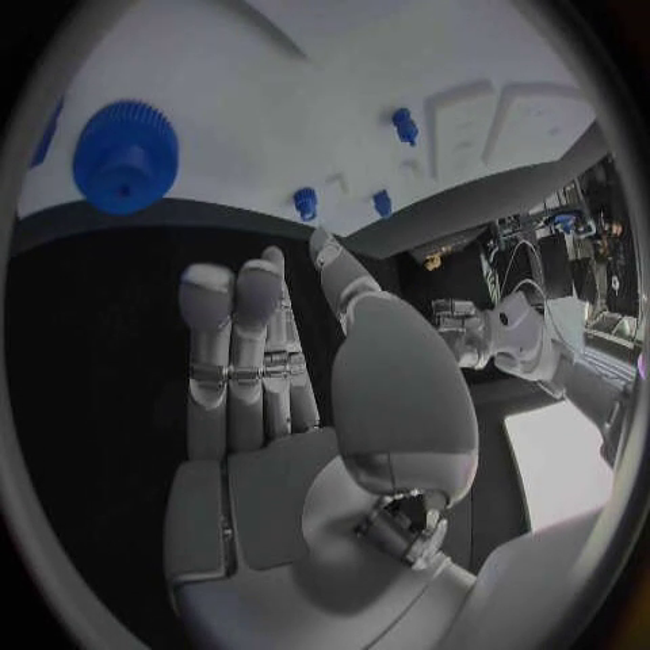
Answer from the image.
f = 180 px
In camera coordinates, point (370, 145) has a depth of 114 millimeters.
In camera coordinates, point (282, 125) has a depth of 83 millimeters.
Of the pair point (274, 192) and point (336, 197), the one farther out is point (336, 197).
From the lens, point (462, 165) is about 139 millimeters away.
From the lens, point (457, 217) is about 338 millimeters away.
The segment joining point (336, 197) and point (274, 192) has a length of 71 millimeters.
